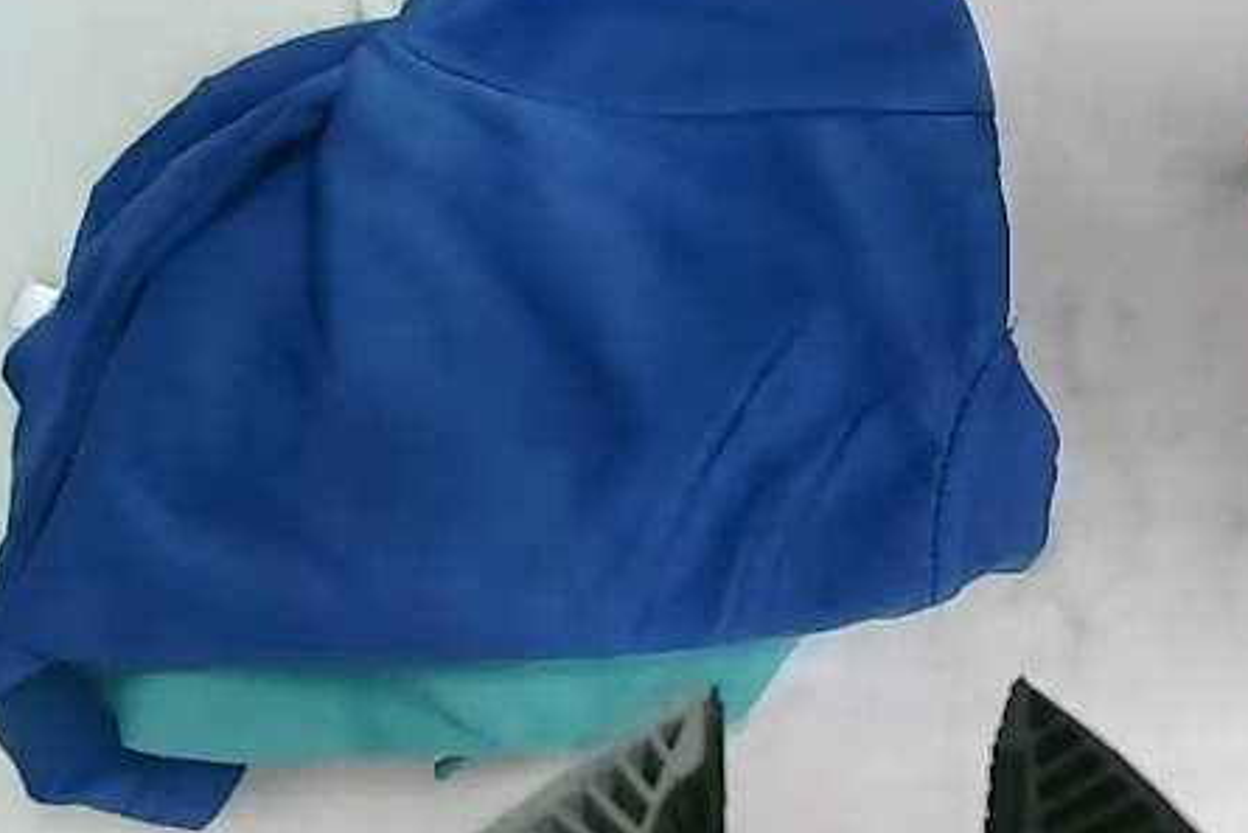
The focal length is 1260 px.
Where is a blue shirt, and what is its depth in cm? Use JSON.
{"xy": [542, 304], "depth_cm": 26.1}
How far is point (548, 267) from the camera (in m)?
0.262
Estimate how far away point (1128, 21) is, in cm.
28.5
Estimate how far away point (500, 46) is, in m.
0.270
